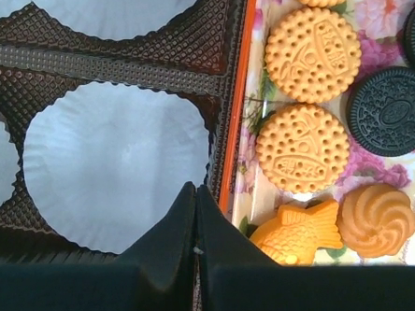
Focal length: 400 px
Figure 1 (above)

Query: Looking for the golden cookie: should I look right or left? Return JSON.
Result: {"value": "right"}
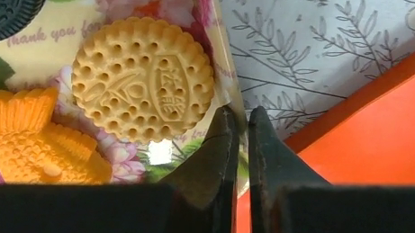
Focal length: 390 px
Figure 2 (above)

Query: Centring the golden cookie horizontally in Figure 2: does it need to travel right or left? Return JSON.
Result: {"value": "right"}
